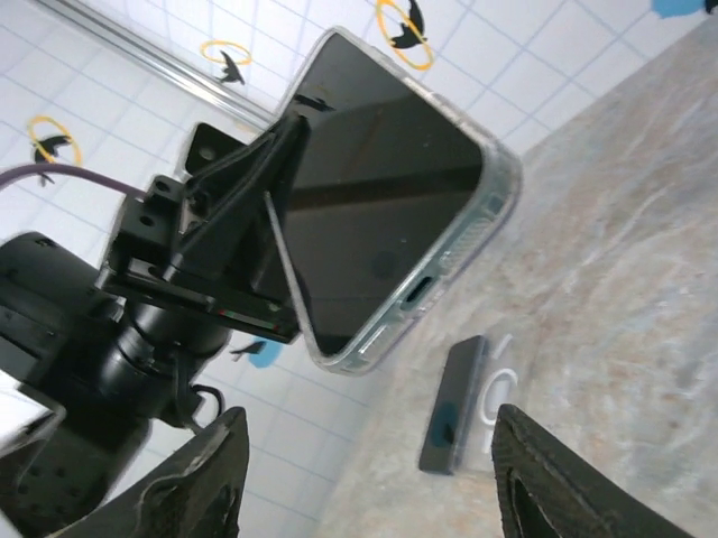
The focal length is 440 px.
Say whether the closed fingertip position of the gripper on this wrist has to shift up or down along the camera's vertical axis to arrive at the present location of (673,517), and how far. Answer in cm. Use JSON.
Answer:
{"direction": "down", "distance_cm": 9.1}

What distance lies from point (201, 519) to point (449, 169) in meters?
0.086

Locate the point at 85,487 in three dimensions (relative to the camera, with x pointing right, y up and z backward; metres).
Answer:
(-0.153, -0.120, -0.239)

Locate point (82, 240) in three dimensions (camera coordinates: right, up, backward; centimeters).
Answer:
(-45.8, 4.8, -71.0)

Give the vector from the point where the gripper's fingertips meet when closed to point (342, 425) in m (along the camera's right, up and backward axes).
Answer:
(-0.038, -0.238, -0.674)

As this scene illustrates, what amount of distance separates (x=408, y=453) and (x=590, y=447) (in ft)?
0.872

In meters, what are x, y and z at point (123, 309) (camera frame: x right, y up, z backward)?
(-0.130, -0.022, -0.238)

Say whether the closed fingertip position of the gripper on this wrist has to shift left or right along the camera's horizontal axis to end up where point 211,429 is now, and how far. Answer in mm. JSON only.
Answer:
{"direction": "left", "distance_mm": 30}

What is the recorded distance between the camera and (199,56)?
30.33 inches

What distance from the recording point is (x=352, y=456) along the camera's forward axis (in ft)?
2.204

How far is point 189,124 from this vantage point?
80.9 cm

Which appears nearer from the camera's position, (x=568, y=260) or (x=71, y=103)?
(x=568, y=260)

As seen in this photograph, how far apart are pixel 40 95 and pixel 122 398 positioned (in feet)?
2.424

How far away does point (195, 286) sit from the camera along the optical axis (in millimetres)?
195

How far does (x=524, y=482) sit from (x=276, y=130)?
0.553ft

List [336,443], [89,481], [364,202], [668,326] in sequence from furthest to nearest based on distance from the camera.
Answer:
[336,443]
[668,326]
[89,481]
[364,202]

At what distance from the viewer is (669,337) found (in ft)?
0.896

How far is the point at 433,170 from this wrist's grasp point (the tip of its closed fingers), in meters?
0.062

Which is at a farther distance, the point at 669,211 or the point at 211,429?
the point at 669,211

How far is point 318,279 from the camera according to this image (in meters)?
0.135

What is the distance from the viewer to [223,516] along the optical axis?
8.1cm

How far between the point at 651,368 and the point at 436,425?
24.1 centimetres

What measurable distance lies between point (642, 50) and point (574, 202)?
0.608 feet

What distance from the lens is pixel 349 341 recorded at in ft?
0.374

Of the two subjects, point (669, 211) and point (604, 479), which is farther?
point (669, 211)

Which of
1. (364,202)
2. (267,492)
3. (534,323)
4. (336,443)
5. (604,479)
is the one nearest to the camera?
(604,479)

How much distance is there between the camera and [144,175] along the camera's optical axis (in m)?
0.763
